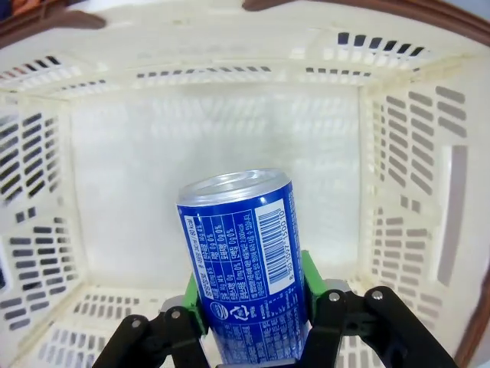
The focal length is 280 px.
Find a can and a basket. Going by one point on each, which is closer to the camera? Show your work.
Can: at (237, 215), depth ≈ 10.1 cm
Basket: at (361, 101), depth ≈ 27.6 cm
Depths: 10.1 < 27.6
Closer: can
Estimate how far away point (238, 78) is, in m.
0.256
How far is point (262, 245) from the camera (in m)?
0.104
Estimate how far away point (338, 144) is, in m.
0.287
